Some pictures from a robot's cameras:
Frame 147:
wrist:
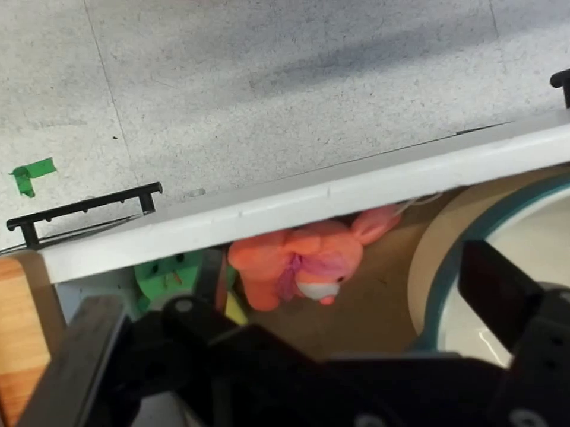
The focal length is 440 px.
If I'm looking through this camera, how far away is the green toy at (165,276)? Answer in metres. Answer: 0.208m
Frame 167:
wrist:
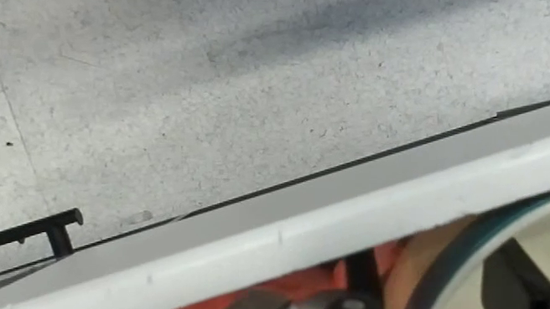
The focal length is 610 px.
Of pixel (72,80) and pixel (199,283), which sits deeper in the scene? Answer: Pixel (72,80)
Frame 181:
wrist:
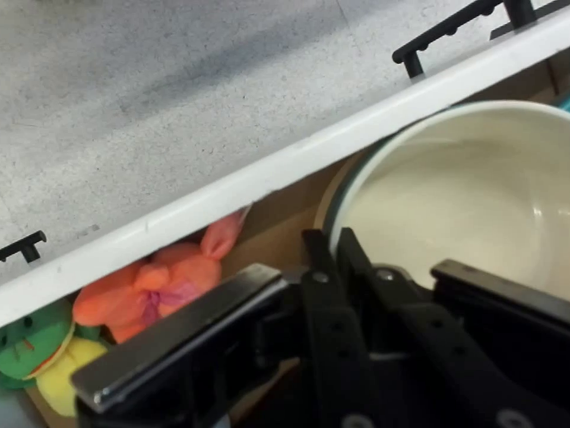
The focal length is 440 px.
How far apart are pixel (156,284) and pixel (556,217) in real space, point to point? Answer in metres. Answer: 0.183m
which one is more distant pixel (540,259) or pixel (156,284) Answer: Pixel (540,259)
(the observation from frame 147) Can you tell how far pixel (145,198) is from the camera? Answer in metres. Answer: 0.589m
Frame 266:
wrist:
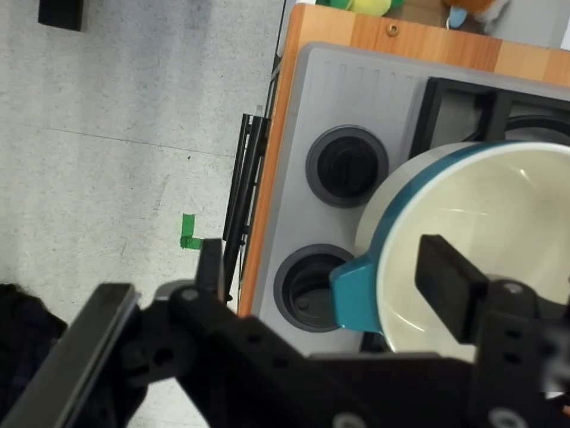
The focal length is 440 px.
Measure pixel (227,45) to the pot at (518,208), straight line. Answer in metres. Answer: 0.715m
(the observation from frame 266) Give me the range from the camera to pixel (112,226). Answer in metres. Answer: 0.896m
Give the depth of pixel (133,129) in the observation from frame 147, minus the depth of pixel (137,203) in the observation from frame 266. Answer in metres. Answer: -0.144m
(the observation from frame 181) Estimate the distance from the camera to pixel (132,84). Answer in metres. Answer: 0.691m
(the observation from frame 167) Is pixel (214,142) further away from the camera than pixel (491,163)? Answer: Yes
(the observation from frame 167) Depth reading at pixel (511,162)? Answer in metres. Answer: 0.145m
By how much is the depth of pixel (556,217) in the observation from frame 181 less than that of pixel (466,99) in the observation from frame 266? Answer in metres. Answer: 0.053m
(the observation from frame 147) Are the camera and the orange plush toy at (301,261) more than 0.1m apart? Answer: Yes
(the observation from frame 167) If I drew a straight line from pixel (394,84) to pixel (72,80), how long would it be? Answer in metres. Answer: 0.372m
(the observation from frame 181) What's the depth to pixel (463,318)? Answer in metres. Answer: 0.121m
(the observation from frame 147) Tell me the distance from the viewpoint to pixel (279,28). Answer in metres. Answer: 0.711m
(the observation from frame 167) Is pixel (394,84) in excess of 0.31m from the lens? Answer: Yes
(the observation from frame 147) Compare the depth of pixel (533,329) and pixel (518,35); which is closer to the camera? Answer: Pixel (533,329)
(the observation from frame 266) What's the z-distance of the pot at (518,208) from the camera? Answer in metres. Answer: 0.227m
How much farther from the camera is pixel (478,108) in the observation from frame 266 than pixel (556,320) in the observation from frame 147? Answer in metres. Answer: 0.154m
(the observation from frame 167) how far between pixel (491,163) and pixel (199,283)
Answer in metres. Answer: 0.076m
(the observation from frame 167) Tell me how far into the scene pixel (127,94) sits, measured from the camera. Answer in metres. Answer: 0.745m
